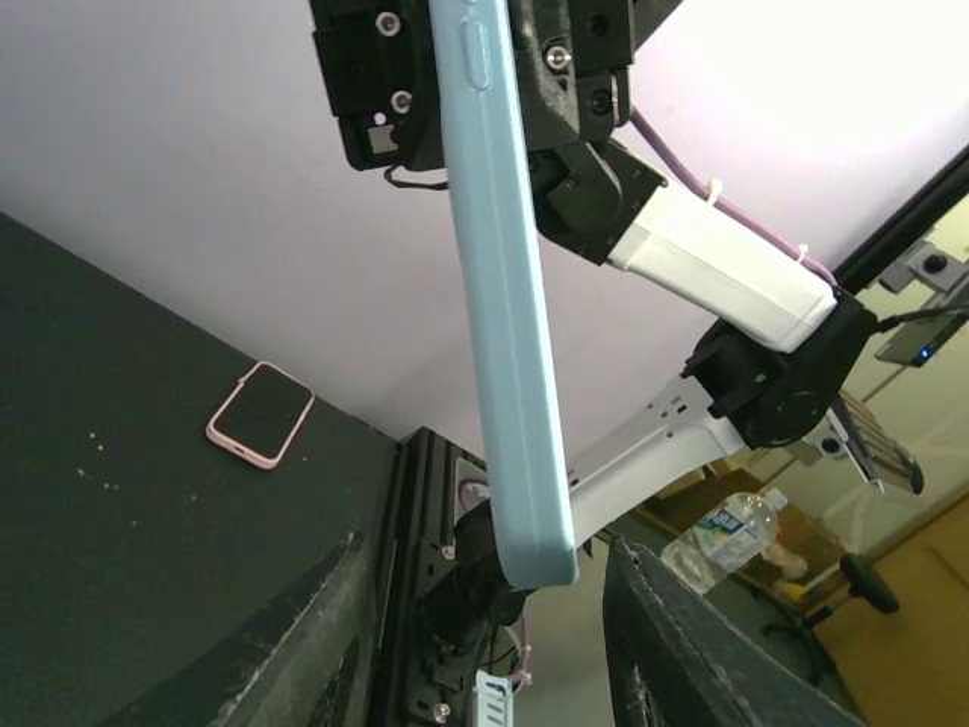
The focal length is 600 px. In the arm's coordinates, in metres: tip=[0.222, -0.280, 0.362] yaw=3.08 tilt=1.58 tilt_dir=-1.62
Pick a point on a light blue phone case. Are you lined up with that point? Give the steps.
Light blue phone case: at (482, 132)
Spot straight below the gripper: (490, 573)
Offset right in the image ≈ -0.039 m
Offset up in the image ≈ 0.024 m
Image right, in the arm's axes = (cos(yaw), sin(yaw)) = (cos(3.08), sin(3.08)) = (-0.998, 0.062)
Image up, in the arm's axes = (-sin(yaw), cos(yaw)) = (-0.062, -0.998)
Move = offset right · image right + offset up · image up = -0.039 · (-0.998, 0.062) + 0.024 · (-0.062, -0.998) = (0.037, -0.026) m
Goal = tip + move = (0.222, -0.280) + (0.037, -0.026) = (0.259, -0.306) m
Length of the move = √(0.037² + (-0.026)²) = 0.045 m
Lined up (within 0.02 m)? 0.045 ≥ 0.02, so no
